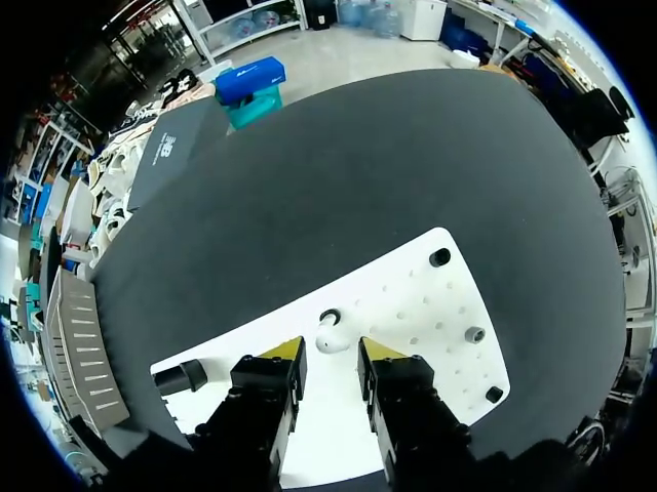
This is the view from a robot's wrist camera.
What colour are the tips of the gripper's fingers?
The tips of the gripper's fingers are yellow.
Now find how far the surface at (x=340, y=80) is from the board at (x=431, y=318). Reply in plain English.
The surface at (x=340, y=80) lies at a distance from the board at (x=431, y=318) of about 1.699 m.
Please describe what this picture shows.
The picture shows a two-fingered gripper above a white perforated board holding several small cylindrical parts on a dark table, with shoes, boxes and shelving in a cluttered room behind it.
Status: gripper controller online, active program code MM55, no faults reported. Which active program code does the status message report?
Program code MM55.
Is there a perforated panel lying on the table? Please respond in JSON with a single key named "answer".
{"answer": "yes"}
